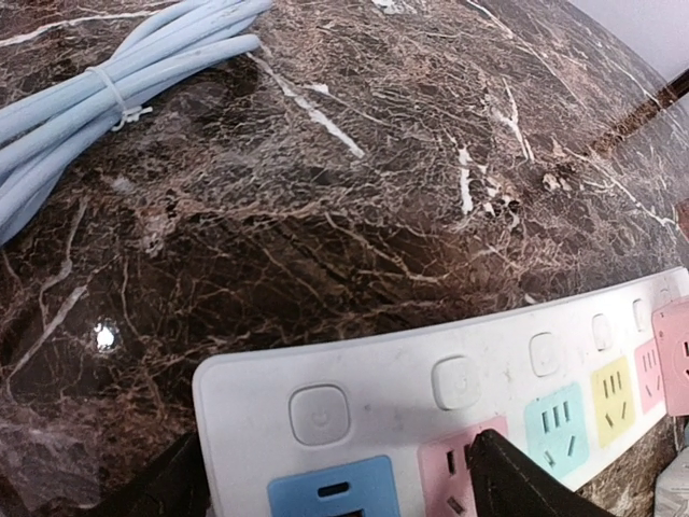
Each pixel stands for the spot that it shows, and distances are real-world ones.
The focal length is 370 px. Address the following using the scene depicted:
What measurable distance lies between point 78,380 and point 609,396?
0.644 ft

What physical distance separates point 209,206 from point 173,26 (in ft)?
0.229

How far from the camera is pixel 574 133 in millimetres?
224

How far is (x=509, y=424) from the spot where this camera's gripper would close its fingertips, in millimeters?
52

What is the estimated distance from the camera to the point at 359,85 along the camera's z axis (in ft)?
0.558

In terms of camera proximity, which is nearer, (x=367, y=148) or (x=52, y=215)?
(x=52, y=215)

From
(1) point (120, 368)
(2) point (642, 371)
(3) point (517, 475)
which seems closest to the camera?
(3) point (517, 475)

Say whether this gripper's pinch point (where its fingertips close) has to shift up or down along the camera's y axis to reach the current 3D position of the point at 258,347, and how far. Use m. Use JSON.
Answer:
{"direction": "up", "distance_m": 0.025}

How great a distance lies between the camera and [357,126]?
6.31 inches

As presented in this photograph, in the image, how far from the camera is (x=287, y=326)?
0.404ft

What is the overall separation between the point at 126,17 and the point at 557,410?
10.45 inches

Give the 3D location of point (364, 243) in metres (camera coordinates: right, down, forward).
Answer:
(0.011, -0.006, 0.142)

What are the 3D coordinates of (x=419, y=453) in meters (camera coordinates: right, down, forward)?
(0.022, 0.052, 0.088)

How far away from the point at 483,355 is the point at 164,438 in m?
0.103

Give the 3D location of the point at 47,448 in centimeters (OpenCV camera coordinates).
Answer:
(-9.5, 6.2, 8.5)

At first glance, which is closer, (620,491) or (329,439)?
(329,439)

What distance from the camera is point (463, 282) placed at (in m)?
0.149

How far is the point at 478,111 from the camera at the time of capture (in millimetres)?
192

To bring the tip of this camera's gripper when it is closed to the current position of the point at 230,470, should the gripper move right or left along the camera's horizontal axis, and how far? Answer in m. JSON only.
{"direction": "left", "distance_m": 0.027}

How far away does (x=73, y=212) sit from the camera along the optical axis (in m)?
0.112

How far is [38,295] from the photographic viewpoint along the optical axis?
0.099 meters

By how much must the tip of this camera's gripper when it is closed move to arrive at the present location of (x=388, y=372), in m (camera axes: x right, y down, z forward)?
(0.011, -0.025, 0.000)

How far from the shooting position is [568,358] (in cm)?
11.2

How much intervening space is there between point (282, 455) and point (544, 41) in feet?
1.253

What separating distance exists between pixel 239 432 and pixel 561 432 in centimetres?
10.6

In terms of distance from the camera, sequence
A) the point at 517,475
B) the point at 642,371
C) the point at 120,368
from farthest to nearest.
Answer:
the point at 642,371, the point at 120,368, the point at 517,475
